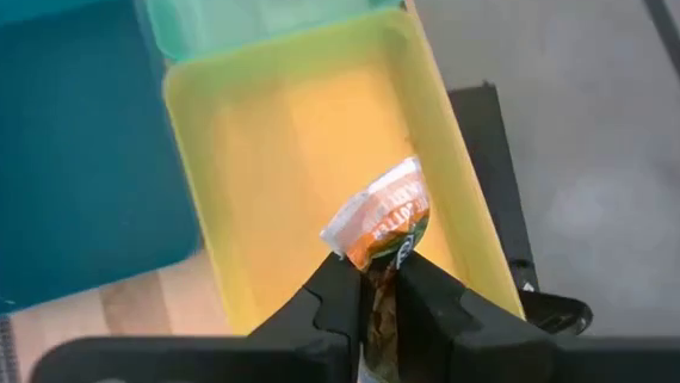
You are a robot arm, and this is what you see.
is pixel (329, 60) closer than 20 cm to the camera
no

